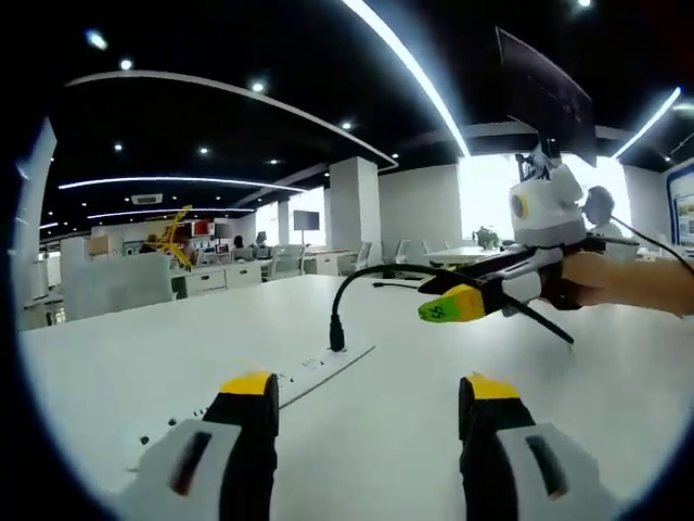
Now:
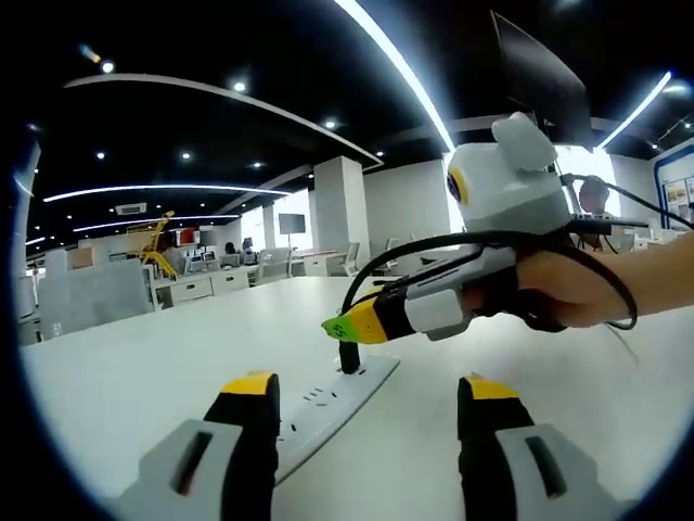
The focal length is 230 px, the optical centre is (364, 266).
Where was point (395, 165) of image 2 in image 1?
[409, 167]
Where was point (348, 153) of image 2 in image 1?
[364, 154]
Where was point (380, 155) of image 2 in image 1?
[395, 157]
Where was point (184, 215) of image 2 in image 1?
[200, 207]
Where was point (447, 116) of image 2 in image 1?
[461, 122]
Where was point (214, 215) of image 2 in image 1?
[229, 208]
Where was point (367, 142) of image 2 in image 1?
[382, 144]
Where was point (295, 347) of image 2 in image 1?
[300, 333]
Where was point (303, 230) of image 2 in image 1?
[316, 227]
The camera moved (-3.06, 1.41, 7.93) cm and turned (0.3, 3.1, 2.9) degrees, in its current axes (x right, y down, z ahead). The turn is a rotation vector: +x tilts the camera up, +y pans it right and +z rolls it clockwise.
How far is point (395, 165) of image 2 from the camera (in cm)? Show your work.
Match in image 1: (409, 167)
Lens distortion: too large to triangulate
Estimated depth ≈ 493.5 cm
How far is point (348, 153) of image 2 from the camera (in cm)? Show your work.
Match in image 1: (364, 154)
Lens distortion: too large to triangulate
Estimated depth ≈ 430.8 cm
